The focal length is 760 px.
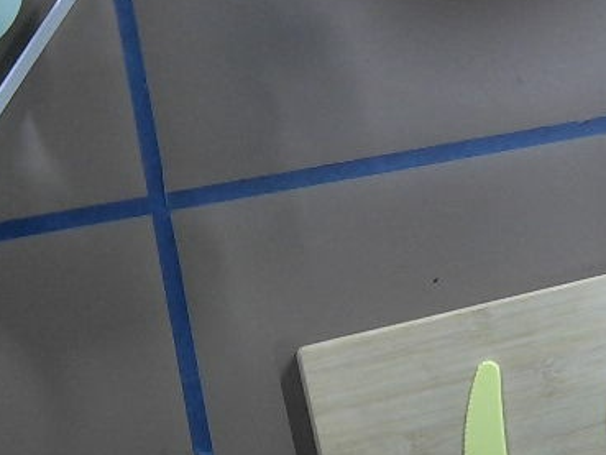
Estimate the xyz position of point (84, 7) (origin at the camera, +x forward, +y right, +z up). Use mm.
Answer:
(422, -116, 117)

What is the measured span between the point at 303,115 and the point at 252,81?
3.3cm

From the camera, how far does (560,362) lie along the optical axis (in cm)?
38.9

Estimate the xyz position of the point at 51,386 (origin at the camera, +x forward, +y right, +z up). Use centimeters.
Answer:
(38.9, -12.8, -8.1)

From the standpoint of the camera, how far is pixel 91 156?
0.409 meters

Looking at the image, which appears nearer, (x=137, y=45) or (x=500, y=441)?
(x=500, y=441)

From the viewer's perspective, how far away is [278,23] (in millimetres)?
426

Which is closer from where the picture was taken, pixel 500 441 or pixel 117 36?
pixel 500 441

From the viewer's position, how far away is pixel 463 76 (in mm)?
426

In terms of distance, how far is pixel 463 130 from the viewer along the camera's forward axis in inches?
16.59

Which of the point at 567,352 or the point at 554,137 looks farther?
the point at 554,137

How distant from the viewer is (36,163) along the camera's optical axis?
407mm

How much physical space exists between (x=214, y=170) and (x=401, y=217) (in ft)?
0.339

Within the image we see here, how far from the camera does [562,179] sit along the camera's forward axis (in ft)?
1.375

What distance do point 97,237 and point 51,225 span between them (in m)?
0.024

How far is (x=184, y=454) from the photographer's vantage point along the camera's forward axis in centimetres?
38.6

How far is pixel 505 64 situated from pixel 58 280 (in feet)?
0.878

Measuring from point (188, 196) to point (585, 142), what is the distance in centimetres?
22.0

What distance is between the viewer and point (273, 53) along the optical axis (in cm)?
42.3

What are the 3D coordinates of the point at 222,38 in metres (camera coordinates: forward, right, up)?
(0.423, -0.043, 0.102)

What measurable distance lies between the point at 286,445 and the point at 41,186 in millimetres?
185
